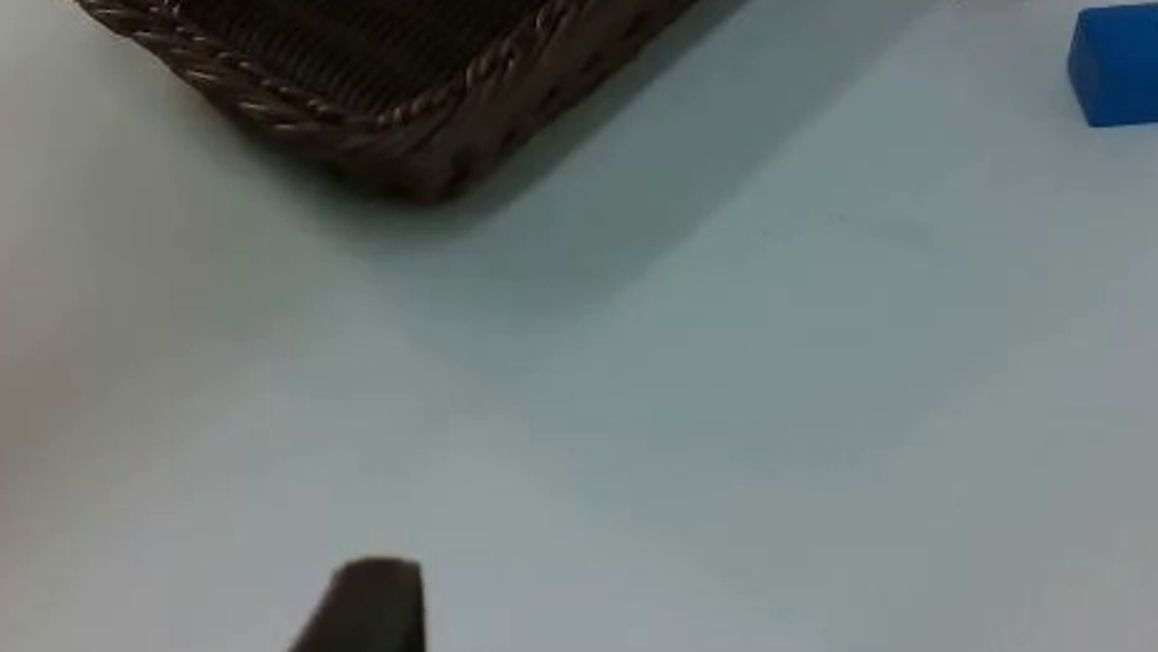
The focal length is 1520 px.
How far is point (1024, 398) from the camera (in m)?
0.46
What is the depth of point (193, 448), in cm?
46.9
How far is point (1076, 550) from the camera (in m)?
0.42
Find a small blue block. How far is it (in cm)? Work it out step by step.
Position in the image: (1129, 58)
Edges: (1123, 5), (1132, 122)
Apparent span = sqrt((1132 - 1123)^2 + (122 - 5)^2) = 117 px
Actual span ≈ 4.0 cm
Distance = focal length * actual span / apparent span = 1520 * 4.0 / 117 = 52.0 cm
